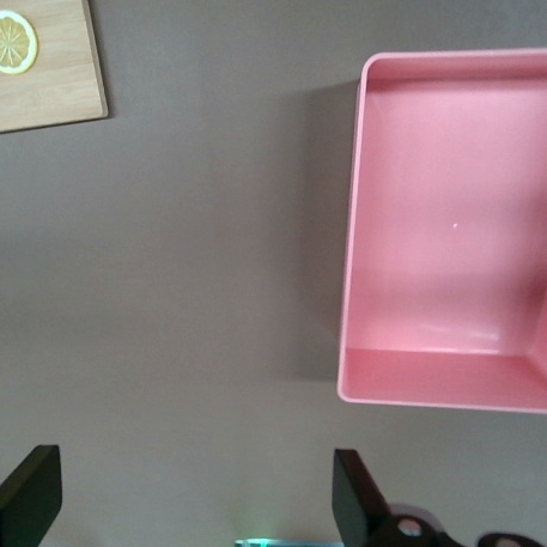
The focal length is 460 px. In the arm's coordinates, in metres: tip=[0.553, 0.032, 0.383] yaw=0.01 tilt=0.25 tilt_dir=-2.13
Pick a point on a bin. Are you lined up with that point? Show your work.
Bin: at (468, 239)
Where the gripper would land: (265, 232)
Gap right in the picture ≈ 0.220 m
Gap up in the picture ≈ -0.003 m
Picture right, in the arm's axes = (cos(yaw), sin(yaw)) = (cos(0.01), sin(0.01)) = (1.000, 0.010)
Picture up, in the arm's axes = (-sin(yaw), cos(yaw)) = (-0.010, 1.000)
Move = gap right * picture right + gap up * picture up = 0.220 * (1.000, 0.010) + (-0.003) * (-0.010, 1.000) = (0.220, -0.001) m
Goal = tip + move = (0.553, 0.032) + (0.220, -0.001) = (0.773, 0.031) m
Length of the move = sqrt(0.220^2 + (-0.001)^2) = 0.220 m
Lined up (within 0.02 m)? 0.220 >= 0.02, so no
